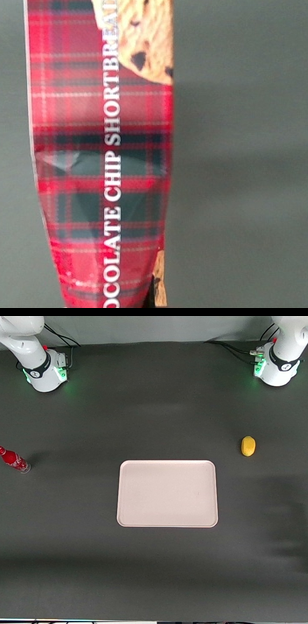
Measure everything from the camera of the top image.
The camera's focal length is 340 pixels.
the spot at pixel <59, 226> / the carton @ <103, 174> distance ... 16 mm
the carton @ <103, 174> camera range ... 79 mm
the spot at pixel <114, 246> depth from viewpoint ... 80 mm
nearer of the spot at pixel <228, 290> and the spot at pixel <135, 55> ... The spot at pixel <135, 55>
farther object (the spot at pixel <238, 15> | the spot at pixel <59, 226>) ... The spot at pixel <238, 15>
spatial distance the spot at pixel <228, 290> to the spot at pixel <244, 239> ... 41 mm
